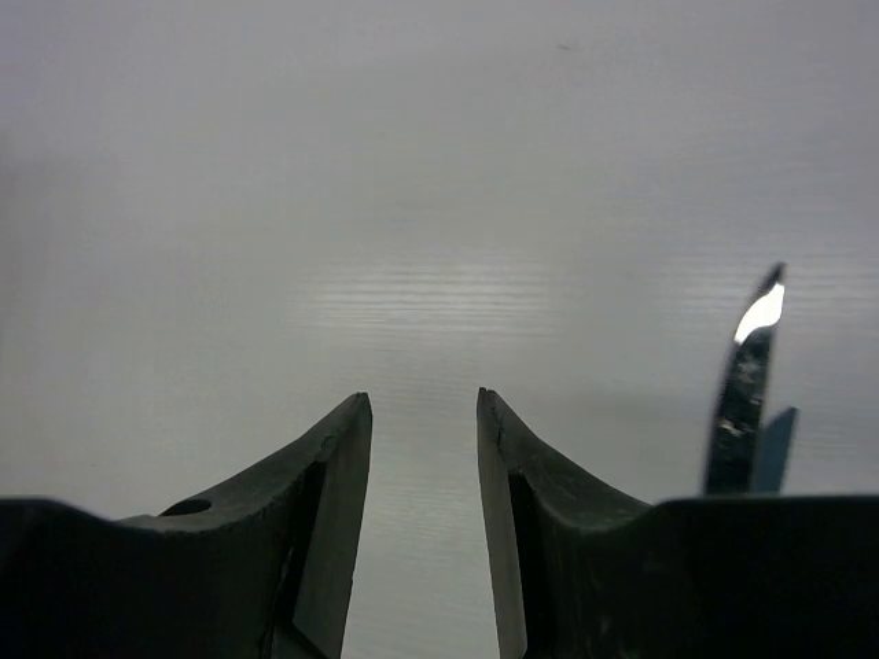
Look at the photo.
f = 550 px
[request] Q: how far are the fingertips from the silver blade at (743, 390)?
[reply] The fingertips are 14.5 centimetres from the silver blade at (743, 390).
